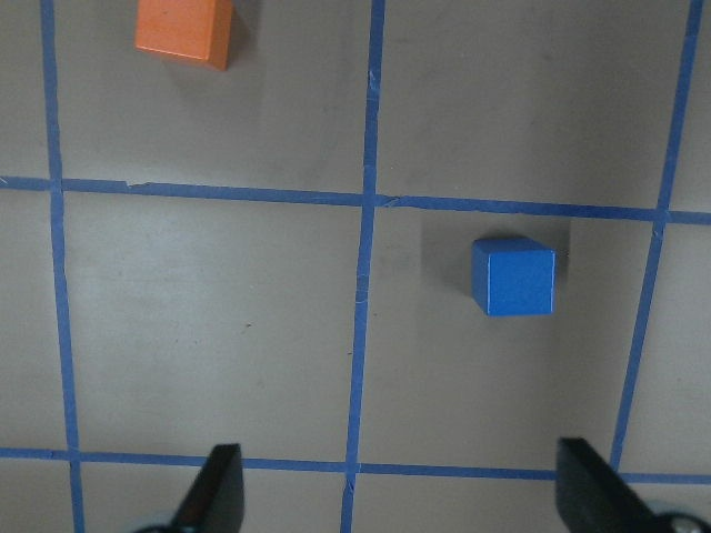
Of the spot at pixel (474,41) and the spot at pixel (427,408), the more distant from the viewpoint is the spot at pixel (427,408).
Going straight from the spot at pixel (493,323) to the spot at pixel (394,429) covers 5 in.
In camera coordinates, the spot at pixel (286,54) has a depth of 15 in.
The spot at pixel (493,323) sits 17 in from the camera.
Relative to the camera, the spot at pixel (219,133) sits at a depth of 16 in.
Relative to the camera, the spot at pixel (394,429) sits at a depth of 18 in.
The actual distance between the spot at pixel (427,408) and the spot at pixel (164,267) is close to 10 in.
